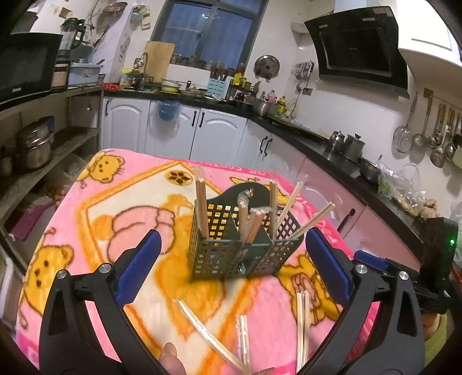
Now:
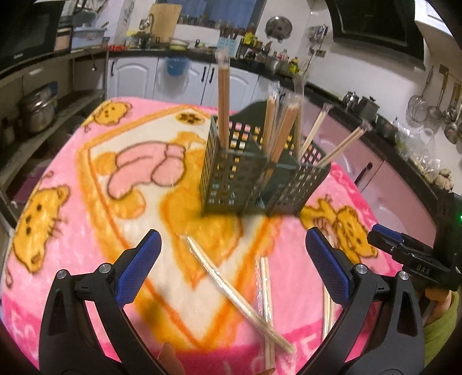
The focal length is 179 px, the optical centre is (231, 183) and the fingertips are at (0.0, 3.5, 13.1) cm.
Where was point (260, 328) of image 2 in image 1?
[240, 369]
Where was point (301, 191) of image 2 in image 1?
[277, 258]
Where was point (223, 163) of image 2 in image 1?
[205, 248]
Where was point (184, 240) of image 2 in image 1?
[176, 303]
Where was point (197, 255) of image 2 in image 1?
[187, 315]
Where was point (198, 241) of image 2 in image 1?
[188, 303]
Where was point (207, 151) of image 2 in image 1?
[193, 224]
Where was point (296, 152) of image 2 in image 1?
[272, 226]
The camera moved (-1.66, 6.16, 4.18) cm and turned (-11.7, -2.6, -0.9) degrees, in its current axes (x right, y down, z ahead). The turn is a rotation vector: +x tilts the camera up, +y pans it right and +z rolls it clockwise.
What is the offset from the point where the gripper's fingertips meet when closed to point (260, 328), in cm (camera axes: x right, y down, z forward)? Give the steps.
Same point in image 1: (240, 369)
Lens distortion: too large to triangulate
Depth by eye ≈ 14.5 cm
Right of the camera ≈ 3.2 cm
Down from the camera ≈ 16.0 cm
From the fingertips = (right, down, depth) - fingertips = (3.2, 16.0, 14.5) - (0.0, 3.5, 13.1) = (3.2, 12.5, 1.4) cm
Between the fingers? no
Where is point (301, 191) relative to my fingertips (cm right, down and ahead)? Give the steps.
Same point in image 1: (277, 258)
Lens distortion: too large to triangulate
Depth by eye ≈ 26.3 cm
Right of the camera ≈ 11.0 cm
Down from the camera ≈ 1.3 cm
From the fingertips = (right, down, depth) - fingertips = (11.0, 1.3, 26.3) - (0.0, 3.5, 13.1) = (11.0, -2.2, 13.2) cm
Between the fingers? no
